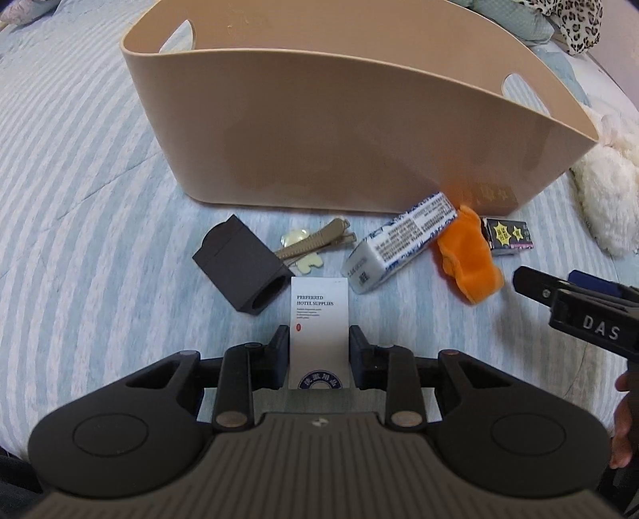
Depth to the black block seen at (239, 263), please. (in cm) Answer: It's roughly 13.9 centimeters from the lens.
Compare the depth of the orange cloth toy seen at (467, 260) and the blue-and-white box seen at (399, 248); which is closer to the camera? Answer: The blue-and-white box sits closer.
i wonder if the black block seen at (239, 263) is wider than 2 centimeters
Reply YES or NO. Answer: YES
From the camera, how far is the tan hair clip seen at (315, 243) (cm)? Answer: Approximately 17.2 centimeters.
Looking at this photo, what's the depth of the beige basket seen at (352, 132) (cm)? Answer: About 12.0 centimeters from the camera.
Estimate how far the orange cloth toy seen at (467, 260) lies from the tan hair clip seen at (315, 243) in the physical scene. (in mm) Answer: approx 96 millimeters
